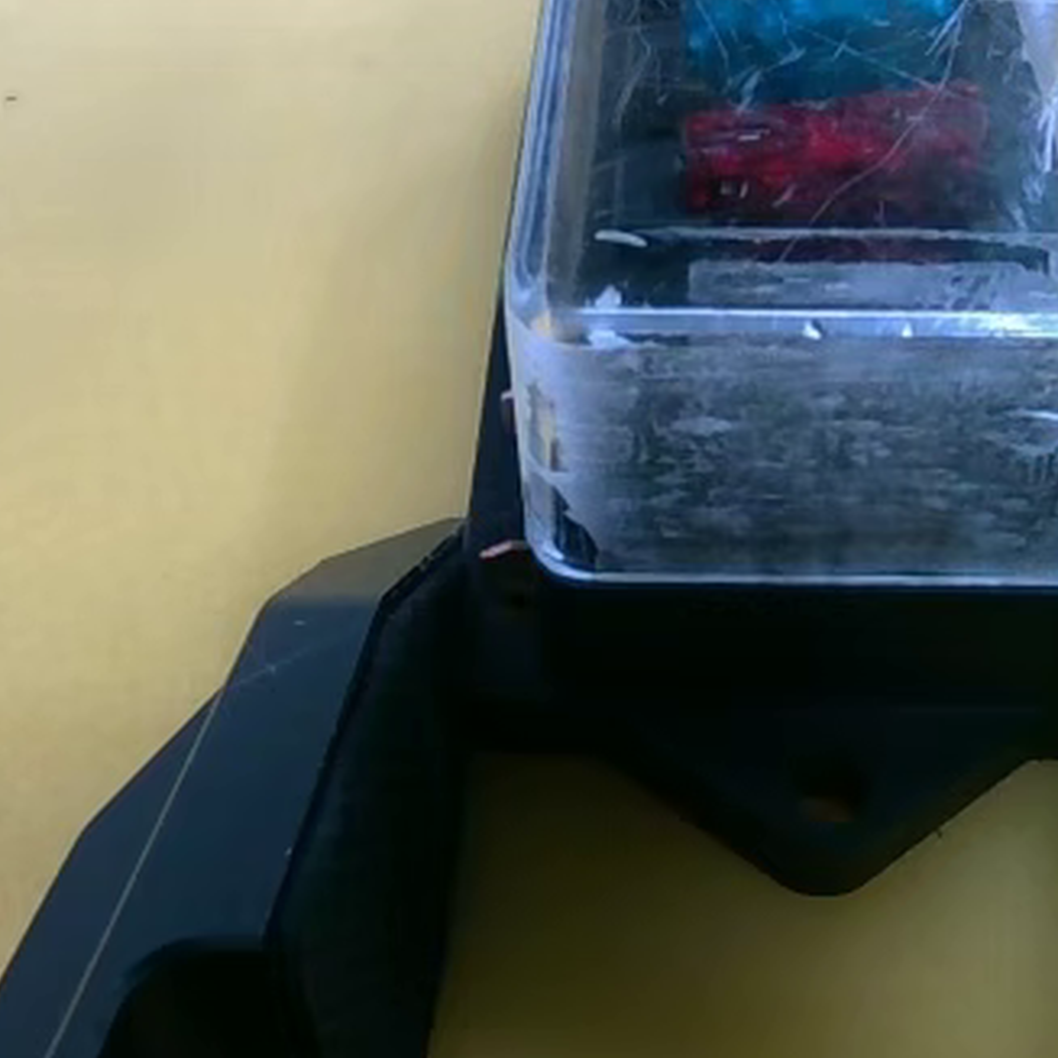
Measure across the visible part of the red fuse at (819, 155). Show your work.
True size ~ 1.7 cm
Opposite edges: (687, 155), (981, 155)
Size in the image = 981 - 687 = 294 px
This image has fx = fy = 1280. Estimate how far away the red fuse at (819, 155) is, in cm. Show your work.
Distance from the camera = focal length * true size / size in the image = 1280 * 1.7 / 294 = 7.4 cm
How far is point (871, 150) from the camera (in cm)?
7.6
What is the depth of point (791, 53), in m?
0.084
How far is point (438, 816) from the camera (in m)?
0.080
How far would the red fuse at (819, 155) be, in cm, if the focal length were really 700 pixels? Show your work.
Distance from the camera = focal length * true size / size in the image = 700 * 1.7 / 294 = 4.0 cm
